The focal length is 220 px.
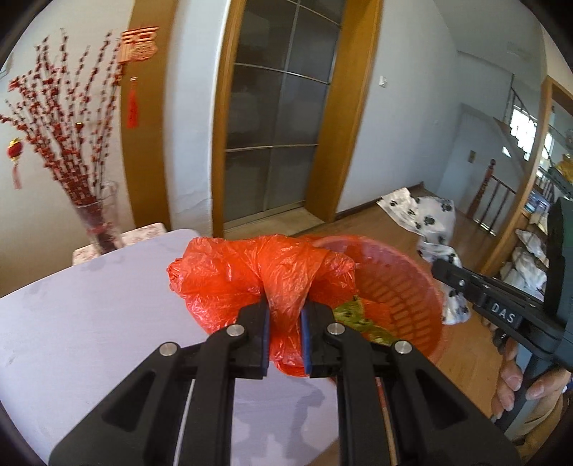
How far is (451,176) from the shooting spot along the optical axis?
3.735 m

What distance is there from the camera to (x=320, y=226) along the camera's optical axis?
171.3 cm

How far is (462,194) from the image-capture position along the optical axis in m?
3.637

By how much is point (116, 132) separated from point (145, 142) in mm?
120

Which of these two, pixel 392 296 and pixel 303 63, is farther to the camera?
pixel 303 63

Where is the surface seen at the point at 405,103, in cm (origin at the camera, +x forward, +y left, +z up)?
(156.4, -112.3, 122.7)

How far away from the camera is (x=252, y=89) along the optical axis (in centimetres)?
102.3

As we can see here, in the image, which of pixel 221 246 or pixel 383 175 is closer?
pixel 221 246

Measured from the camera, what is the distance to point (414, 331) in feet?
1.072

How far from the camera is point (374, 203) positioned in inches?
87.68

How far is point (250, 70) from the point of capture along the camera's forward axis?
935 millimetres

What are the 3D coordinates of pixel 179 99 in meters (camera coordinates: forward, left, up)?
(0.604, 0.375, 0.477)

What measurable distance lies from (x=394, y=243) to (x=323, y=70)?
1468 mm

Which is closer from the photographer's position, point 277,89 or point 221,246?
point 221,246

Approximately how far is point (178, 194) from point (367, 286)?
77.5 centimetres

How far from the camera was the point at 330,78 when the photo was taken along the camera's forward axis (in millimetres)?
1283

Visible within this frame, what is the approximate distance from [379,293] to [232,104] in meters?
1.118

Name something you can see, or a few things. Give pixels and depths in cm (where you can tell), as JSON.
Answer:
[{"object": "pale table", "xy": [90, 323]}, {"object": "stair railing", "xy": [494, 201]}, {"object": "paw-print bag", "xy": [433, 222], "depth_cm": 16.5}, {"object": "bin", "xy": [405, 287], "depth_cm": 38.3}, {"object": "crumpled orange plastic bag", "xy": [229, 272], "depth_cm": 10.8}]
